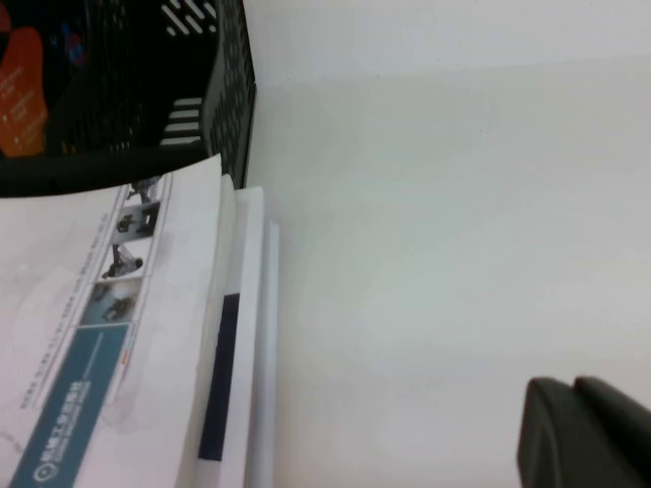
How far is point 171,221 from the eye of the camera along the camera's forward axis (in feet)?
1.037

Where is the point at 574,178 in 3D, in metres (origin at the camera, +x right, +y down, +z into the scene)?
(0.169, -0.054, 0.419)

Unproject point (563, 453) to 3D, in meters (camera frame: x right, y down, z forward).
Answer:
(0.034, 0.028, 0.088)

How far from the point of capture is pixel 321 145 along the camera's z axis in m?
0.477

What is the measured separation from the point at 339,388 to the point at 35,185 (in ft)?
0.637

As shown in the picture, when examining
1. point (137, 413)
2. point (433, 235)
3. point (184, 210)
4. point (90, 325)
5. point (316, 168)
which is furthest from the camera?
point (316, 168)

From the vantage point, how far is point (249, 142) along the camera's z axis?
0.496 m

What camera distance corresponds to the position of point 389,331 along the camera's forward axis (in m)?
0.325

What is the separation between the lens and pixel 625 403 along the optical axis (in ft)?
0.336

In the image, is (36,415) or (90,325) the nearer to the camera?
(36,415)

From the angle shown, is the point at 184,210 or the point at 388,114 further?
the point at 388,114

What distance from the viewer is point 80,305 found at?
0.275 metres

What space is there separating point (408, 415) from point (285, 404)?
58mm

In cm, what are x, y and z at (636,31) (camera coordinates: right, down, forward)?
(26.9, -19.5, 53.4)

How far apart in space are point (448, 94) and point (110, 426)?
39.8 centimetres

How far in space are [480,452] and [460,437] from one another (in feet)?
0.035

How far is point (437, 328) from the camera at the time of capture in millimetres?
325

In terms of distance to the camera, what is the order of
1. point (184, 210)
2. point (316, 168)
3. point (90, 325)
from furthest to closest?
1. point (316, 168)
2. point (184, 210)
3. point (90, 325)

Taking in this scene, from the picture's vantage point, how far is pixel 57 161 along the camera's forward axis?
32.4 cm

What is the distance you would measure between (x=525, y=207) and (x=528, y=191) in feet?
0.060

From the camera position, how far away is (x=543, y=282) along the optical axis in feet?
1.139

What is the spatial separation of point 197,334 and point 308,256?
13.2cm

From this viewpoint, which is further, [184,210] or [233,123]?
[233,123]
